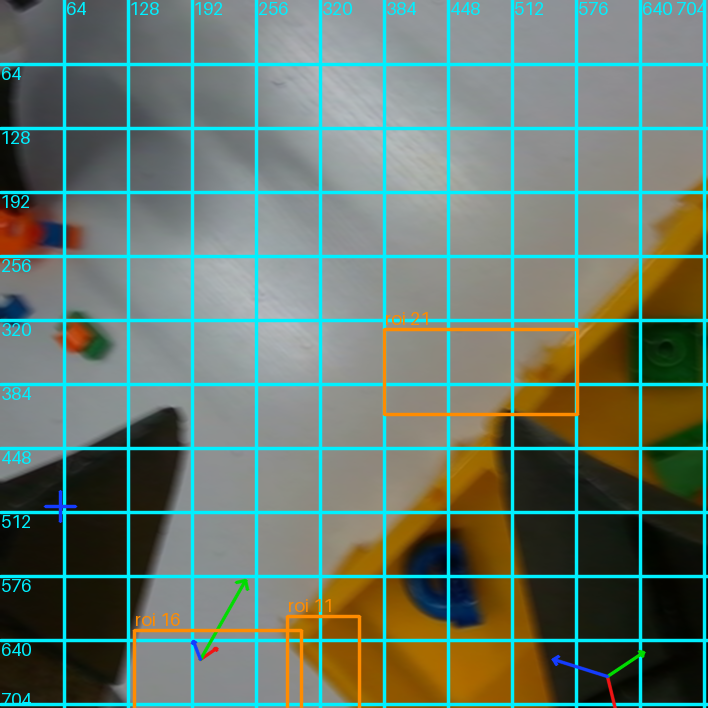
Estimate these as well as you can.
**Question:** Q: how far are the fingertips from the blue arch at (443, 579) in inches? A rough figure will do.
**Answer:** 8 in

